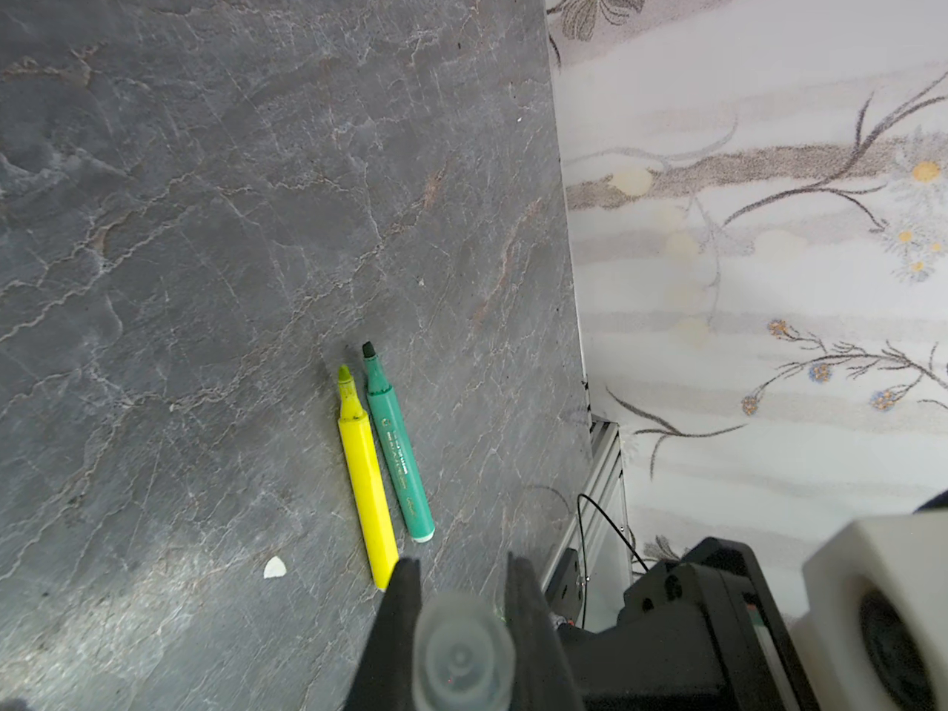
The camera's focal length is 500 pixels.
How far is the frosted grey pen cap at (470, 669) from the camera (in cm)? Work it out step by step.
True size: about 1.4 cm
Edge pixels: (413, 669), (514, 669)
Apparent size = 514 - 413 = 101 px
Distance = focal length * true size / apparent size = 500 * 1.4 / 101 = 6.9 cm
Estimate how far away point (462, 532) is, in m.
0.356
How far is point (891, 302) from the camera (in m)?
0.507
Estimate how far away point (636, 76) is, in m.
0.556
